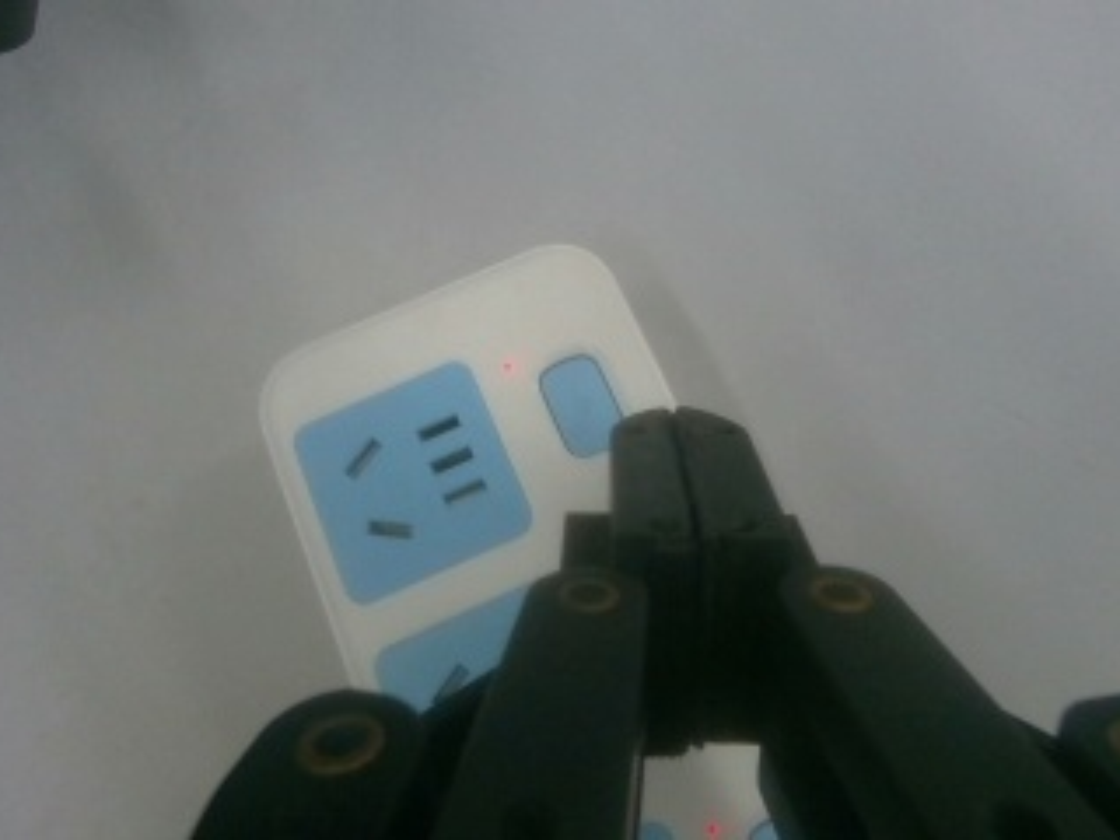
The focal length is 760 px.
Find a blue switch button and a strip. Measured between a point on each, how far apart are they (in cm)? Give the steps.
Blue switch button: pixel (572, 404), depth: about 13.6 cm
Strip: pixel (390, 474), depth: about 13.4 cm
Gap across the image: about 3.4 cm
Depth gap = 13.6 - 13.4 = 0.2 cm
Straight-line distance = sqrt(gap across the image^2 + depth gap^2) = sqrt(3.4^2 + 0.2^2) = 3.4 cm
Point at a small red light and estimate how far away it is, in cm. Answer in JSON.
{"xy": [509, 365], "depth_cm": 13.9}
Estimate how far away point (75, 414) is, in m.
0.167
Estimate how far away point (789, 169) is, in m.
0.178
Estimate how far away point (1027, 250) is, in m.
0.173
